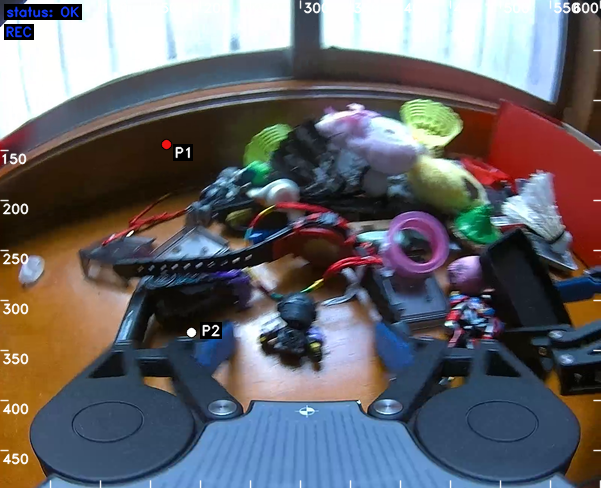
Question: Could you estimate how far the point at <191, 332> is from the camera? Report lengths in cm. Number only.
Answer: 16.0

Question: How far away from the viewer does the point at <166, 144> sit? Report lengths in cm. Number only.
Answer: 26.5

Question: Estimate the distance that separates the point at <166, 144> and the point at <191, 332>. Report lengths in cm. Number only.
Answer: 21.7

